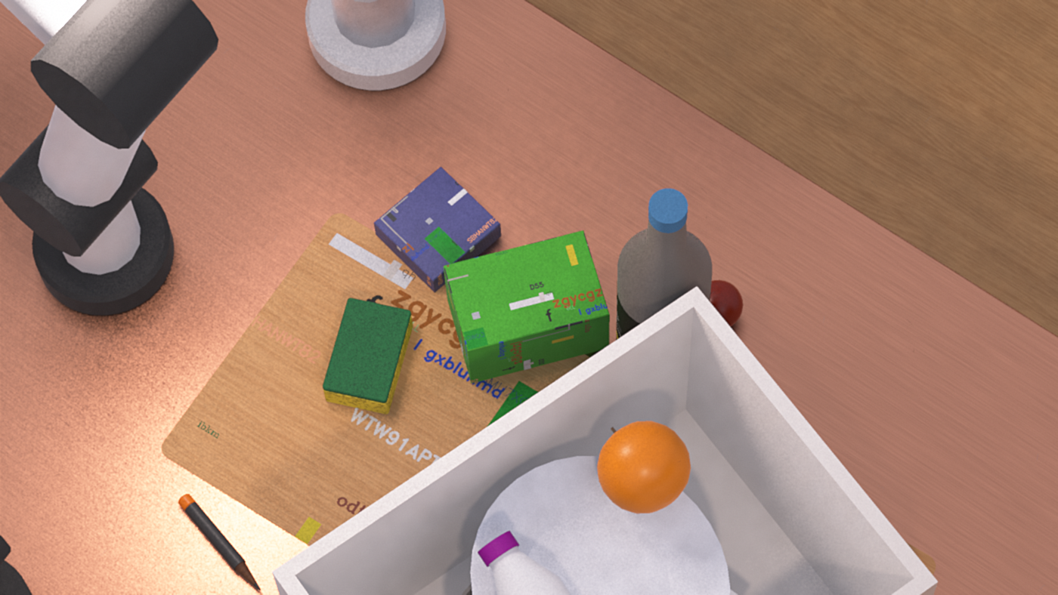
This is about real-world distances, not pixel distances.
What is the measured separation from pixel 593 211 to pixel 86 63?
0.653m

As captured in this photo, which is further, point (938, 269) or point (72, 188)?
point (938, 269)

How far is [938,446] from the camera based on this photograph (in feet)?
7.958

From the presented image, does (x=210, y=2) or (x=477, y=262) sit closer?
(x=477, y=262)

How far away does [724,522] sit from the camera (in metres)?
2.399

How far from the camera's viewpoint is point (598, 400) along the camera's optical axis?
2279 mm

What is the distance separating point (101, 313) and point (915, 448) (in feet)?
2.323

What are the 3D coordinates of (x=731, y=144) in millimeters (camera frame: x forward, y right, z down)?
(2546, 179, -136)

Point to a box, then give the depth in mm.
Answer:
[527, 306], 2405 mm

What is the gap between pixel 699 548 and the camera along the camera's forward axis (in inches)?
88.96

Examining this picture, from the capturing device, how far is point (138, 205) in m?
2.495

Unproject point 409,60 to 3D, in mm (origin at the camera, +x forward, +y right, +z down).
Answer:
(2547, -106, -211)

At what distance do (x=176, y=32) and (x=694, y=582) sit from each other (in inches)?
23.86

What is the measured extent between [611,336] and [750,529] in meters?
0.211

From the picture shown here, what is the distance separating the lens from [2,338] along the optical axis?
248.4 centimetres

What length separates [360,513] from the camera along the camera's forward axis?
217.9 centimetres

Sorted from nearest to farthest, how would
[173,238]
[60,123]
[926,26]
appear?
1. [60,123]
2. [173,238]
3. [926,26]

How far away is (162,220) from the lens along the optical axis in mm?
2488

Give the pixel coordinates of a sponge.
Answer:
(367,356)
